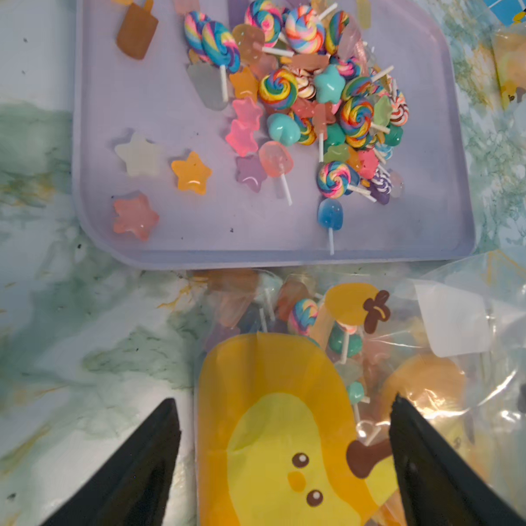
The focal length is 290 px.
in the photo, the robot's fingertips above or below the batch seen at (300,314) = below
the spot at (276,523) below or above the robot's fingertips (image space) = below
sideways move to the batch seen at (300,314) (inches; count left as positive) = -0.5
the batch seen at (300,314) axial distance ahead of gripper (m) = 0.067
